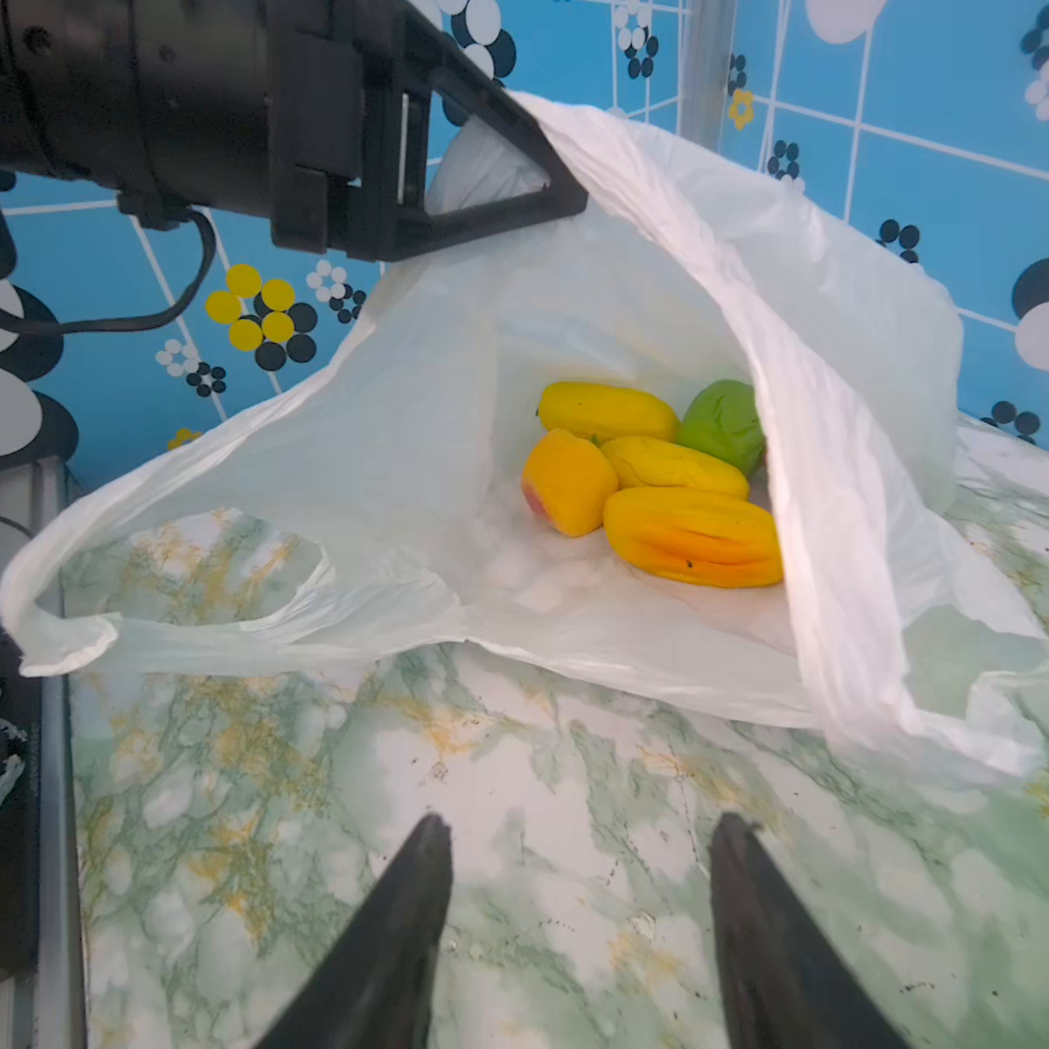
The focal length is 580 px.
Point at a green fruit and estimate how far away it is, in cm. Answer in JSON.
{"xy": [720, 427], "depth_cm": 42.2}
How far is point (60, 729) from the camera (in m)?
0.33
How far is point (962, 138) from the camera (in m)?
0.51
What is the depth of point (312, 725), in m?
0.33
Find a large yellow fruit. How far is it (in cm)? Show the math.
Location: (698, 537)
Edge pixels: (688, 582), (701, 491)
Span in the image = √((701 - 688)² + (582 - 491)²) = 92 px
Physical span ≈ 5.6 cm
Distance = focal length × physical span / span in the image = 580 × 5.6 / 92 = 35.3 cm
